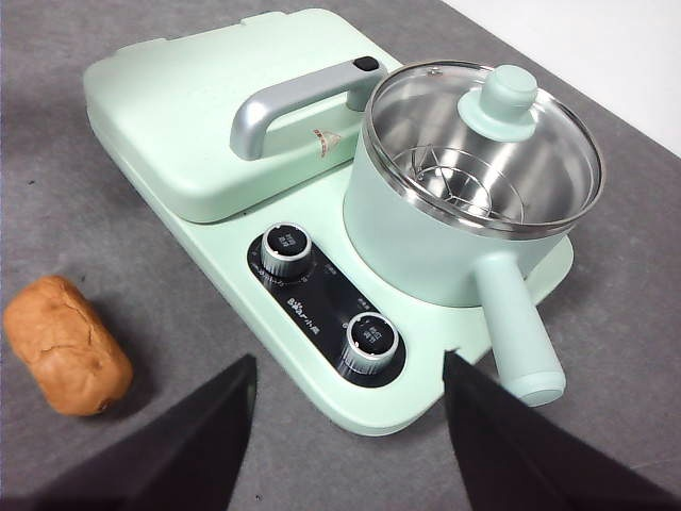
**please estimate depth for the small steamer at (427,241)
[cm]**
29.1

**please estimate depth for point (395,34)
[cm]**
67.5

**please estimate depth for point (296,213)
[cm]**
36.5

